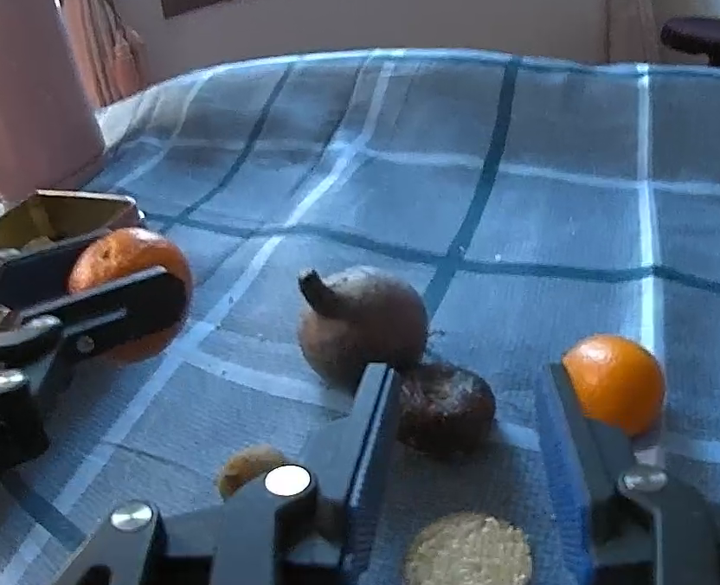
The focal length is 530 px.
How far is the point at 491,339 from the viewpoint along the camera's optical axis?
223 millimetres

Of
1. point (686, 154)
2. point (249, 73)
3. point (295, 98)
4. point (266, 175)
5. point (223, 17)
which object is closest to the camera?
point (686, 154)

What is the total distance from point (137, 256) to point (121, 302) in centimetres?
2.2

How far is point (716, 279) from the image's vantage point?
8.60 inches

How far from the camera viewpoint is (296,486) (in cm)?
8.2

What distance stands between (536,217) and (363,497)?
24.5 cm

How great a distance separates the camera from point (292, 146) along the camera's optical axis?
412mm

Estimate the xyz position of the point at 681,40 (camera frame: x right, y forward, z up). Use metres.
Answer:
(1.165, 1.534, 0.937)

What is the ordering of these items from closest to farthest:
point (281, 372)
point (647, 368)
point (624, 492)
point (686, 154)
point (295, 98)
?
point (624, 492) → point (647, 368) → point (281, 372) → point (686, 154) → point (295, 98)

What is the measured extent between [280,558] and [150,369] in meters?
0.193

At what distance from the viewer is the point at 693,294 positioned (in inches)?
8.36

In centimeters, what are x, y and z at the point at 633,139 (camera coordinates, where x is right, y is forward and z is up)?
(18.4, 31.5, 10.4)

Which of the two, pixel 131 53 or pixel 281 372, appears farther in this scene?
pixel 131 53

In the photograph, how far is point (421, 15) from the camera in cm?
149.1

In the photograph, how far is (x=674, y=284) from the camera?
21.9cm

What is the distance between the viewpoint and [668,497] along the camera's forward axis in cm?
6.5

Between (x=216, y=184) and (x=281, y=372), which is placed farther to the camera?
(x=216, y=184)

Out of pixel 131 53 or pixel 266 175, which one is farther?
pixel 131 53

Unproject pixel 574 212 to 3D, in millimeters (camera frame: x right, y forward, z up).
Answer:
(125, 290, 46)

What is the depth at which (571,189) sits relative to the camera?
311mm

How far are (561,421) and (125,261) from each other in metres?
0.135

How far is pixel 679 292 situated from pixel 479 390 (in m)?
0.119

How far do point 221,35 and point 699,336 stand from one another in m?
1.294
